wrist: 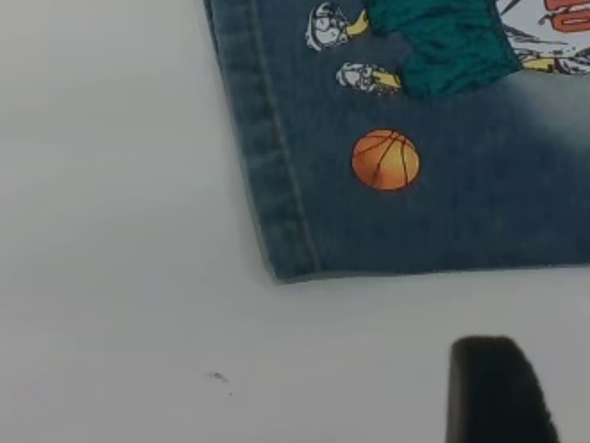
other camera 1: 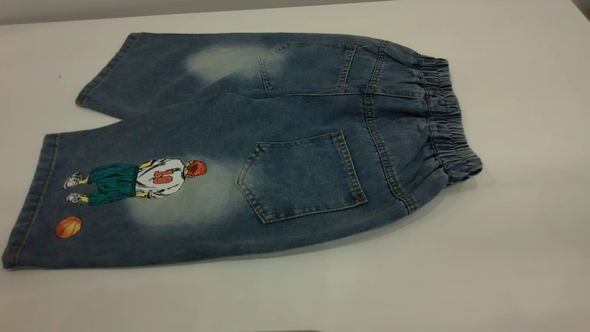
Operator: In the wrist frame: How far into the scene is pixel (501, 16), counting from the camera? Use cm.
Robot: 46.6
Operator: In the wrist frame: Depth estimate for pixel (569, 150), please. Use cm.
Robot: 43.7
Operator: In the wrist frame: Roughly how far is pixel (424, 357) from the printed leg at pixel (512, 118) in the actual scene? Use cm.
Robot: 10.9
